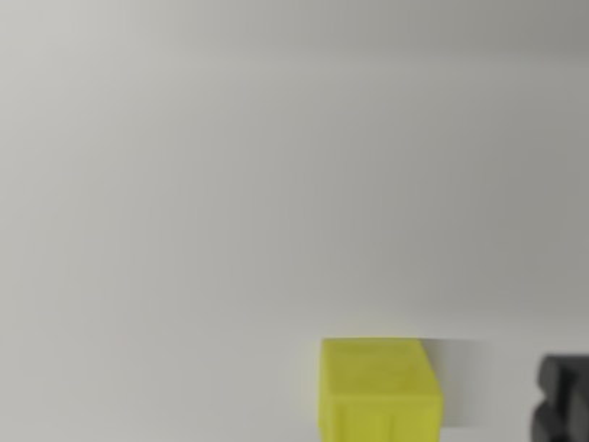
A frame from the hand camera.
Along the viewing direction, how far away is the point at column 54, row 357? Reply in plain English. Maybe 0.397 m.
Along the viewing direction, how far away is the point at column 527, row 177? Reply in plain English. Maybe 0.376 m.
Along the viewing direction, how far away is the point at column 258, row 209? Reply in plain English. Maybe 0.375 m.
